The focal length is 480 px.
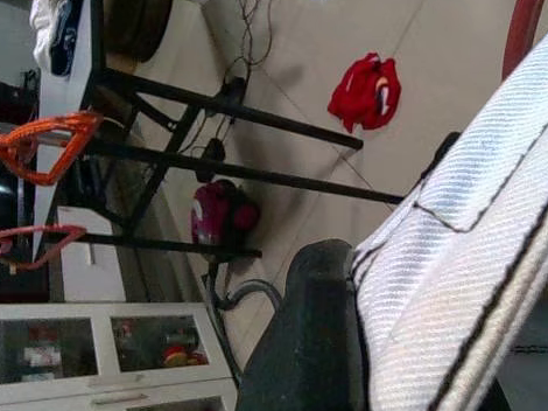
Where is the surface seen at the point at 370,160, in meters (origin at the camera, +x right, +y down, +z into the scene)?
(0.234, -0.109, 1.136)

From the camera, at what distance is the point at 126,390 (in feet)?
4.213

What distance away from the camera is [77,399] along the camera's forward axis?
122.6 centimetres

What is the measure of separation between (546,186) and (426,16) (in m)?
1.116

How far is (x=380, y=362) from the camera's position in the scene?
0.196ft

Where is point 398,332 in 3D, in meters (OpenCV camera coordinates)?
(0.016, 0.017, 0.061)

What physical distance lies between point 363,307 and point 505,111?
37 millimetres

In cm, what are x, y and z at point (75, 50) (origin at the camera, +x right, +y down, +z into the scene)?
(-40.9, -32.0, 101.6)

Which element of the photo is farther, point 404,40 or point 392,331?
point 404,40

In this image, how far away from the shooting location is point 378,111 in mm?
1101

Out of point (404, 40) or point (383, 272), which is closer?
point (383, 272)

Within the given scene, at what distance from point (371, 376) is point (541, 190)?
3.2 cm

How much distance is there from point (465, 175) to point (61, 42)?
44.04 inches

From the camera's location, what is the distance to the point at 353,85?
1120mm

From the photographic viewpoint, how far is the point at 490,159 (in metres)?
0.067

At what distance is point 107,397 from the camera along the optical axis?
49.25 inches

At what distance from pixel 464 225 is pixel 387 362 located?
0.021 metres

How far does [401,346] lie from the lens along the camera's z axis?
0.059 m

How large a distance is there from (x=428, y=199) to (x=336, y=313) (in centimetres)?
2.3

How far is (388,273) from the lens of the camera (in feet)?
0.223
